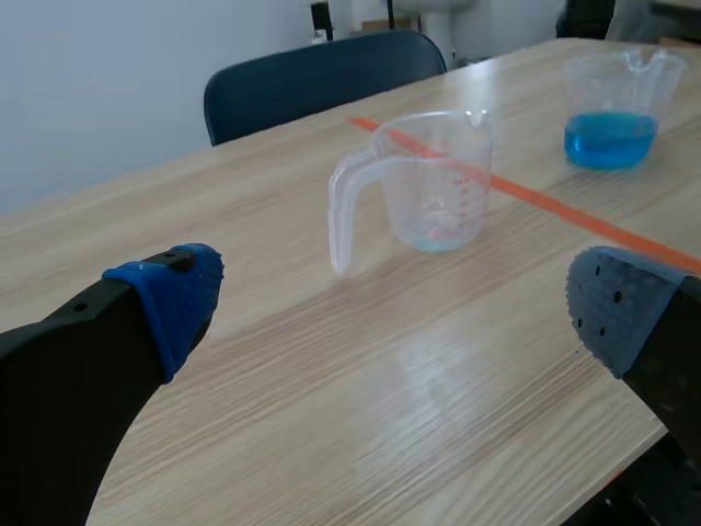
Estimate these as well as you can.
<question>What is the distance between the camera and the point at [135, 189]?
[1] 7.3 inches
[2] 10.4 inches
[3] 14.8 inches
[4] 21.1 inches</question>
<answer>4</answer>
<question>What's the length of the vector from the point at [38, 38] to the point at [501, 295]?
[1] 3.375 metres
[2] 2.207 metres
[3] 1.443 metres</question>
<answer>3</answer>
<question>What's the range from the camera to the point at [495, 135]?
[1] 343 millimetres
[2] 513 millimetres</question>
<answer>2</answer>
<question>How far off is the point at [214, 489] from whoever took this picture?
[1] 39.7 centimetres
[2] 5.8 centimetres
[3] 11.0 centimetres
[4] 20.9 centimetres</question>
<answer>4</answer>
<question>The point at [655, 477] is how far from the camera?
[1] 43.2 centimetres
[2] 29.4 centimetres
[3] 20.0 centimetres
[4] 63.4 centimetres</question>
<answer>3</answer>
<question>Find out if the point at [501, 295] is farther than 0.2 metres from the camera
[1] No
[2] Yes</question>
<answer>2</answer>
